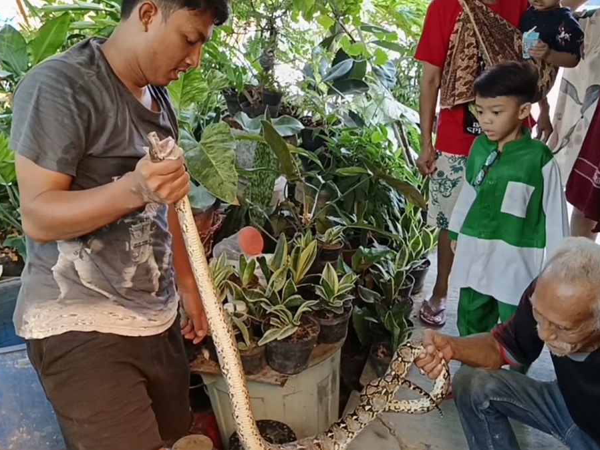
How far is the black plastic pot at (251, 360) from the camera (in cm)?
189.6
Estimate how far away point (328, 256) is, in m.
2.39
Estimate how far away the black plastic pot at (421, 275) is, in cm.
304.7
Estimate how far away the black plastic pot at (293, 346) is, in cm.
189.2
